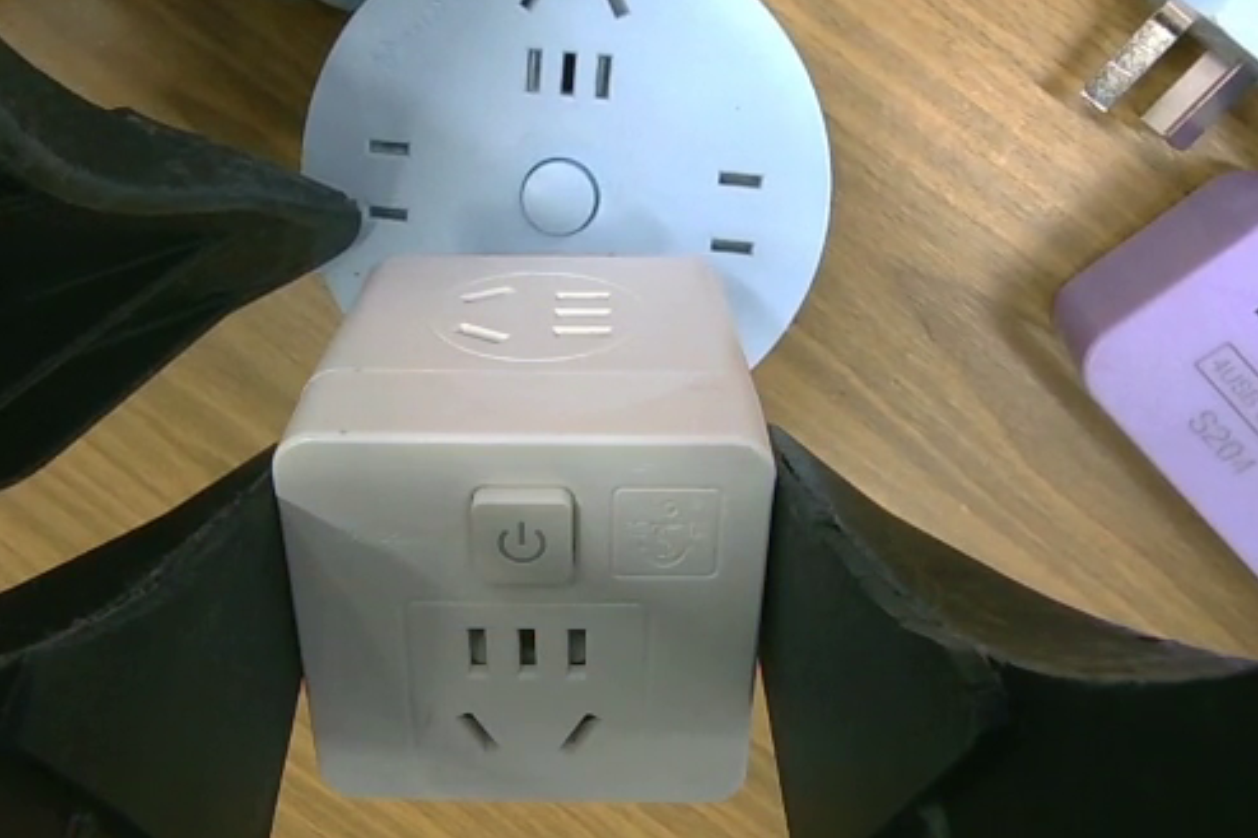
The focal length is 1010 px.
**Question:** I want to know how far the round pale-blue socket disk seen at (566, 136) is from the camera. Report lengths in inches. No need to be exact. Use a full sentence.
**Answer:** The round pale-blue socket disk seen at (566, 136) has a depth from the camera of 7 in.

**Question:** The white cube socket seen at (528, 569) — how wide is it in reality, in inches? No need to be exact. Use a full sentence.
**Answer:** In reality, the white cube socket seen at (528, 569) is 2 in wide.

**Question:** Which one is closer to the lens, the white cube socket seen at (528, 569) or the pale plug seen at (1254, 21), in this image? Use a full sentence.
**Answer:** Of the white cube socket seen at (528, 569) and the pale plug seen at (1254, 21), the lower depth value goes to the white cube socket.

